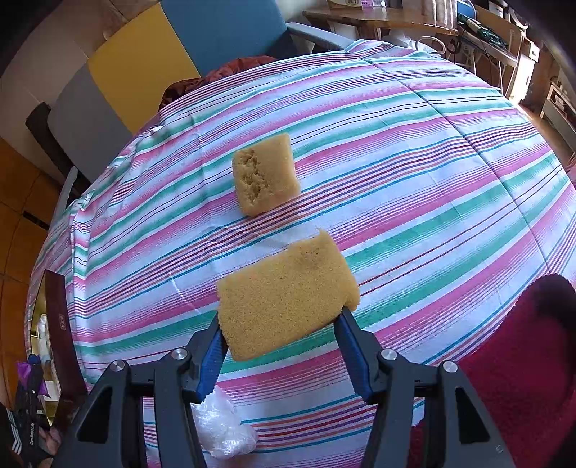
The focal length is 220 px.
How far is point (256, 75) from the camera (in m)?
0.310
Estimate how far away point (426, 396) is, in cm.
5.7
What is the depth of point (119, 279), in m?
0.231
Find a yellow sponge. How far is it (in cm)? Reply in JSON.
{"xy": [288, 299], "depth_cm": 10.3}
